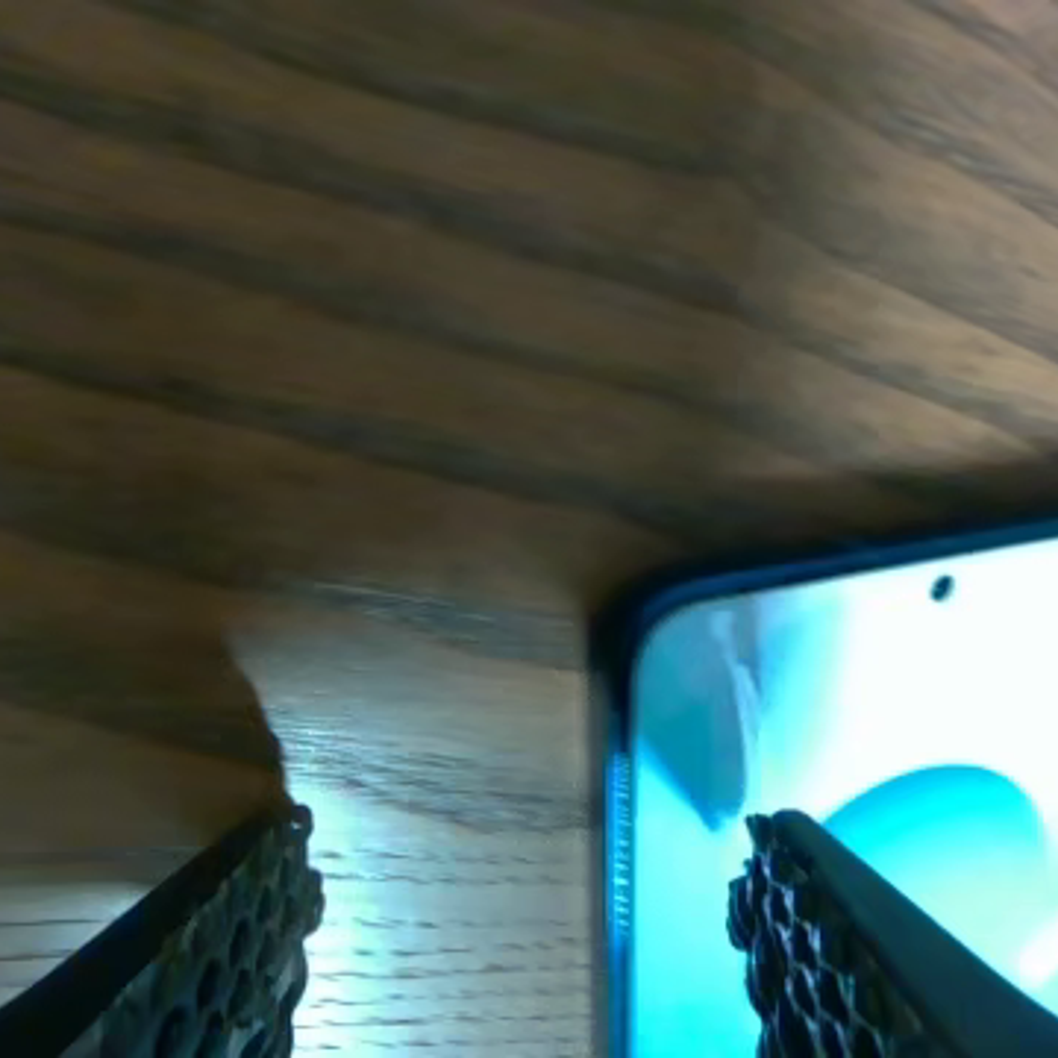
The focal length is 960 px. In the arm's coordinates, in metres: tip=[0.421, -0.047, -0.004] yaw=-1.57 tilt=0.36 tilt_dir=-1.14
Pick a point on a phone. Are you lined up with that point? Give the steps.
Phone: at (909, 689)
Where the gripper would land: (477, 824)
Gap right in the picture ≈ 0.047 m
Gap up in the picture ≈ 0.013 m
Picture right, in the arm's axes = (cos(yaw), sin(yaw)) = (cos(-1.57), sin(-1.57)) = (0.001, -1.000)
Picture up, in the arm's axes = (-sin(yaw), cos(yaw)) = (1.000, 0.001)
Move = gap right · picture right + gap up · picture up = 0.047 · (0.001, -1.000) + 0.013 · (1.000, 0.001) = (0.013, -0.047) m
Target = tip + move = (0.421, -0.047) + (0.013, -0.047) = (0.434, -0.094) m
Distance to move = √(0.013² + (-0.047)²) = 0.049 m
Lined up (within 0.02 m)? 0.049 ≥ 0.02, so no
